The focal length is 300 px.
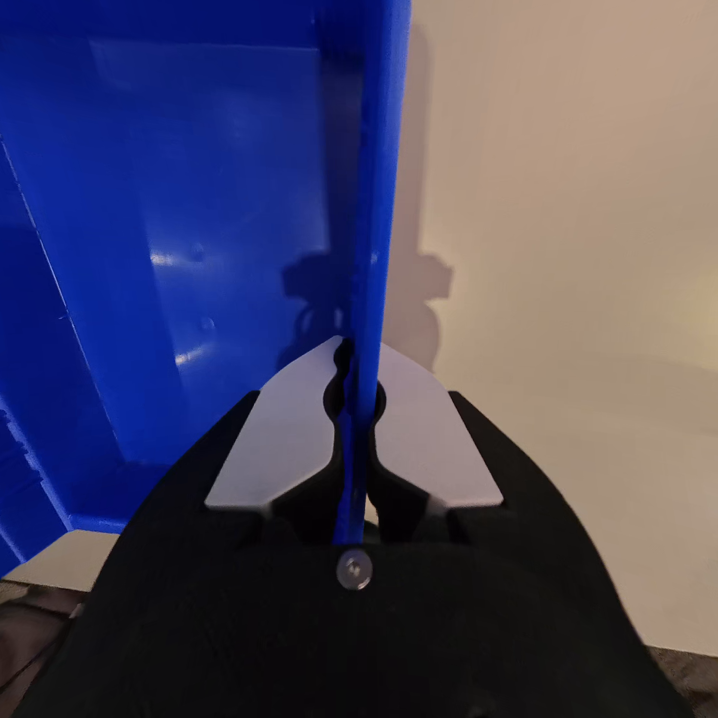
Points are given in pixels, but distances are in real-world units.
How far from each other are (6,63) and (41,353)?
0.14m

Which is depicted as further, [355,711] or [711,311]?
[711,311]

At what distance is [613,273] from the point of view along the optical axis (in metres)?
0.16

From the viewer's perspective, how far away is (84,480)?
0.21 meters

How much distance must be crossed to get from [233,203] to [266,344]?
0.08 metres

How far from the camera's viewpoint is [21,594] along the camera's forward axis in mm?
427

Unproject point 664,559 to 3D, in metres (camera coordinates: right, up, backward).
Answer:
(0.265, -0.173, -0.261)

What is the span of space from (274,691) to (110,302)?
0.22m

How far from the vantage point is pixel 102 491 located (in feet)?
0.73

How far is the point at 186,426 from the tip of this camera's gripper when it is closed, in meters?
0.16

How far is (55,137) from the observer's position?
0.15 metres

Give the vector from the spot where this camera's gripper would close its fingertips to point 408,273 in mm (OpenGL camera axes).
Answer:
(30, 42, -26)

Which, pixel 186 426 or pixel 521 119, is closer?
pixel 521 119

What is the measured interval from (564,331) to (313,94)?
0.594 ft

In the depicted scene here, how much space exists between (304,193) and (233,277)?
0.06 m

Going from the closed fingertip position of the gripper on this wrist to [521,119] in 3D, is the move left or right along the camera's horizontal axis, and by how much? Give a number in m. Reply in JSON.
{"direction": "right", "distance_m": 0.076}

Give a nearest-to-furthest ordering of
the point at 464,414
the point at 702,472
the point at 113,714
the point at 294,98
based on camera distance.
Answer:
the point at 113,714
the point at 464,414
the point at 294,98
the point at 702,472

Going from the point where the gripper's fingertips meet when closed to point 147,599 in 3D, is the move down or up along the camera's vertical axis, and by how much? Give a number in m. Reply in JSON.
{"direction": "down", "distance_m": 0.046}

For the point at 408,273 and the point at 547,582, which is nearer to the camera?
the point at 547,582

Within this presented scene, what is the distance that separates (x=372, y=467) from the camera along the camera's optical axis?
0.241 feet

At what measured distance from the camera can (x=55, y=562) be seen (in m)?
0.34

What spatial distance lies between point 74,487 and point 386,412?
0.807ft

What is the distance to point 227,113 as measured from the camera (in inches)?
5.52

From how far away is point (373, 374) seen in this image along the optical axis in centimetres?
9.4

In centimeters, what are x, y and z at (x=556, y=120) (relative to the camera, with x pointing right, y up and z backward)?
(9.0, 10.8, -13.7)

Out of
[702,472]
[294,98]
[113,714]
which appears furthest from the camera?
[702,472]

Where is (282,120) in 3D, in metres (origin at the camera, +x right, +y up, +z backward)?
(-0.035, 0.111, -0.140)
